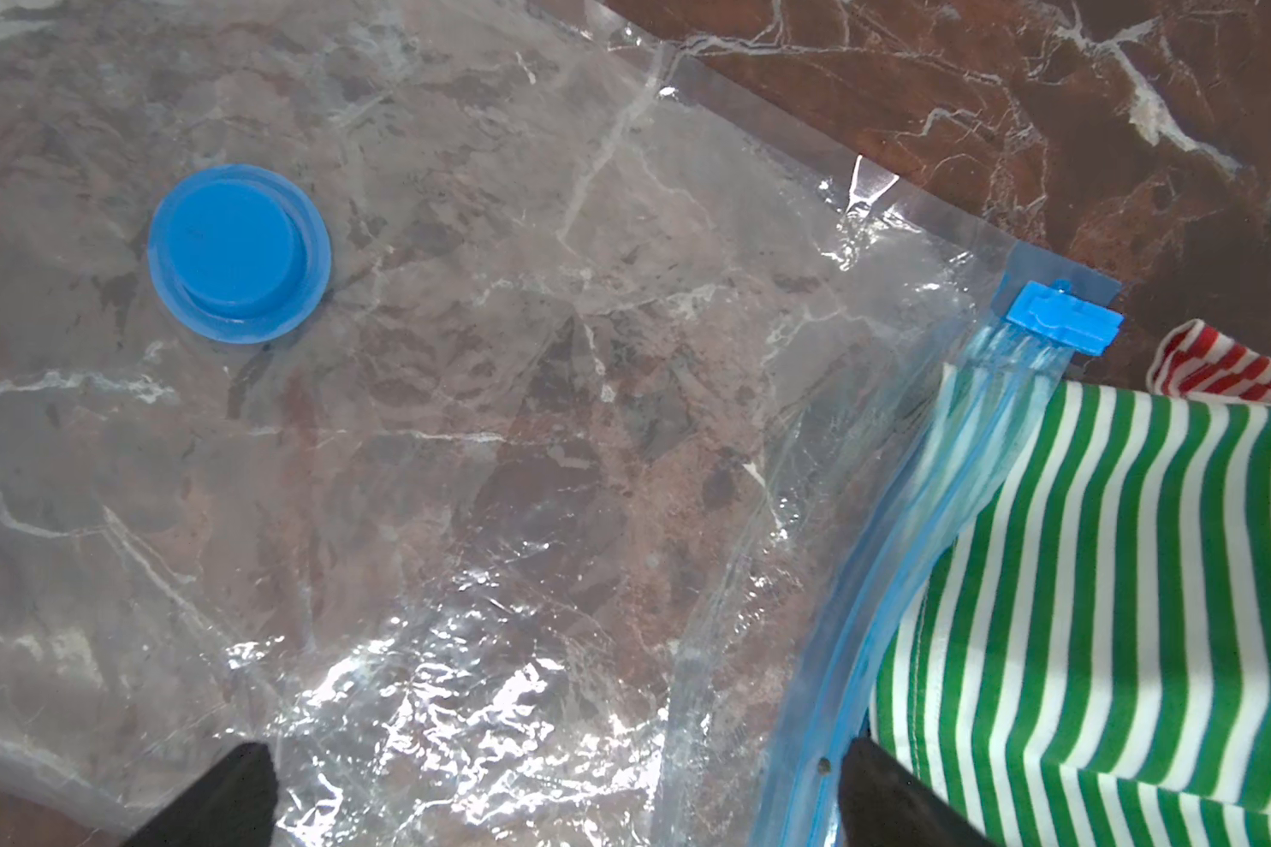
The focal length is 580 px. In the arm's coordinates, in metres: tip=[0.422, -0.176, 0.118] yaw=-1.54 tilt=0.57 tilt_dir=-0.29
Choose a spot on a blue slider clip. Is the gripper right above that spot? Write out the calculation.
Blue slider clip: at (1048, 309)
Going straight down, the gripper lands at: (493, 626)
Error right in the image ~ 0.187 m
Error up in the image ~ 0.100 m
Image right, in the arm's axes = (cos(yaw), sin(yaw)) = (cos(-1.54), sin(-1.54)) = (0.031, -1.000)
Image up, in the arm's axes = (-sin(yaw), cos(yaw)) = (1.000, 0.031)
Move = error right * image right + error up * image up = 0.187 * (0.031, -1.000) + 0.100 * (1.000, 0.031) = (0.106, -0.184) m
New position = tip + move = (0.422, -0.176) + (0.106, -0.184) = (0.528, -0.360) m
Length of the move = sqrt(0.106**2 + (-0.184)**2) = 0.212 m
Lined up (within 0.02 m)? 0.212 >= 0.02, so no
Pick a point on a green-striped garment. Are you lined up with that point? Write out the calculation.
Green-striped garment: at (1129, 697)
Going straight down, the gripper lands at: (493, 626)
Error right in the image ~ 0.179 m
Error up in the image ~ -0.015 m
Image right, in the arm's axes = (cos(yaw), sin(yaw)) = (cos(-1.54), sin(-1.54)) = (0.031, -1.000)
Image up, in the arm's axes = (-sin(yaw), cos(yaw)) = (1.000, 0.031)
Move = error right * image right + error up * image up = 0.179 * (0.031, -1.000) + (-0.015) * (1.000, 0.031) = (-0.009, -0.179) m
New position = tip + move = (0.422, -0.176) + (-0.009, -0.179) = (0.413, -0.355) m
Length of the move = sqrt((-0.009)**2 + (-0.179)**2) = 0.179 m
Lined up (within 0.02 m)? 0.179 >= 0.02, so no
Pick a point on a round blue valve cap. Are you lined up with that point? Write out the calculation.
Round blue valve cap: at (239, 251)
Going straight down, the gripper lands at: (493, 626)
Error right in the image ~ -0.078 m
Error up in the image ~ 0.109 m
Image right, in the arm's axes = (cos(yaw), sin(yaw)) = (cos(-1.54), sin(-1.54)) = (0.031, -1.000)
Image up, in the arm's axes = (-sin(yaw), cos(yaw)) = (1.000, 0.031)
Move = error right * image right + error up * image up = -0.078 * (0.031, -1.000) + 0.109 * (1.000, 0.031) = (0.107, 0.081) m
New position = tip + move = (0.422, -0.176) + (0.107, 0.081) = (0.529, -0.095) m
Length of the move = sqrt(0.107**2 + 0.081**2) = 0.134 m
Lined up (within 0.02 m)? 0.134 >= 0.02, so no
